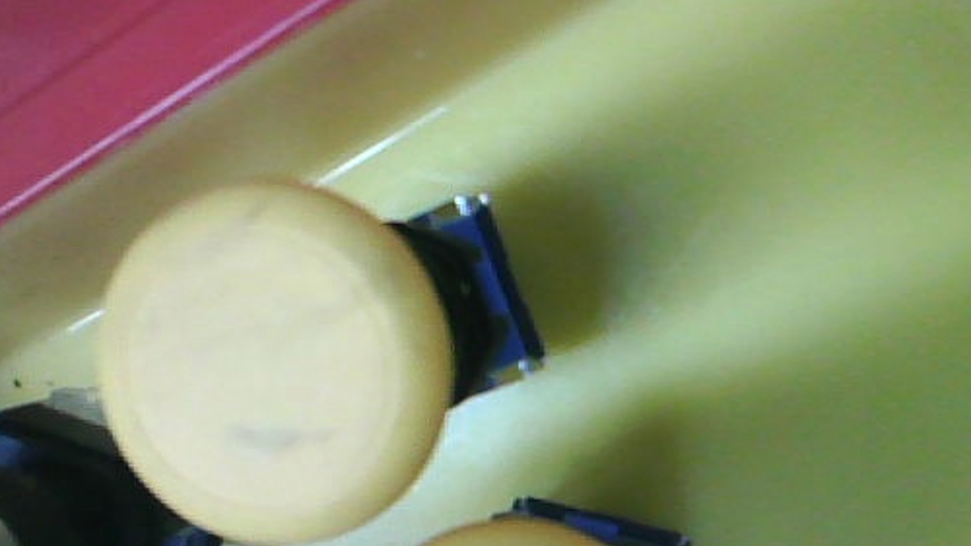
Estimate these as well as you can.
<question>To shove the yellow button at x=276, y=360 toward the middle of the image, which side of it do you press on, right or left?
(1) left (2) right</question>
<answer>(1) left</answer>
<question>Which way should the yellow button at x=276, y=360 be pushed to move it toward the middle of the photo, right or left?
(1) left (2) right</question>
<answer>(2) right</answer>
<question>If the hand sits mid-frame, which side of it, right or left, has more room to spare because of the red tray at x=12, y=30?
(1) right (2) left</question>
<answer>(1) right</answer>
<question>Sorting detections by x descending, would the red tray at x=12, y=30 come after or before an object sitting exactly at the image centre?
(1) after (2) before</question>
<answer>(1) after</answer>
